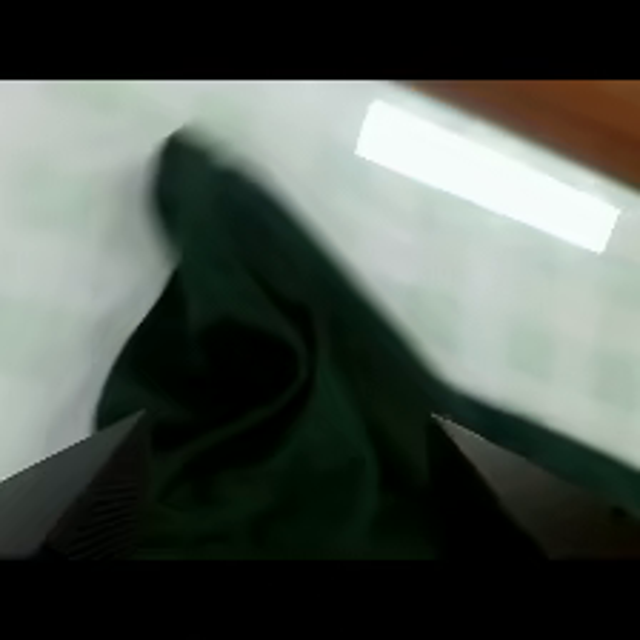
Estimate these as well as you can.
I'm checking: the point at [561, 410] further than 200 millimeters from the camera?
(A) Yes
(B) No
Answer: (A) Yes
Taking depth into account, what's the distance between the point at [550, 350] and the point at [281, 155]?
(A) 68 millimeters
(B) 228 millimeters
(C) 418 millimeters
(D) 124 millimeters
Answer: (B) 228 millimeters
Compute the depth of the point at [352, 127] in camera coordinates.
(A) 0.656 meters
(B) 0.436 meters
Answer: (B) 0.436 meters
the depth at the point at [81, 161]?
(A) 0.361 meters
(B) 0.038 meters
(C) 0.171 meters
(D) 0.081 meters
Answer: (A) 0.361 meters
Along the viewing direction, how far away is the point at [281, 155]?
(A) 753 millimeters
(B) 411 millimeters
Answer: (B) 411 millimeters
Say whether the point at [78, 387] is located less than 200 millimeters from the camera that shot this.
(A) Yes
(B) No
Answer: (B) No
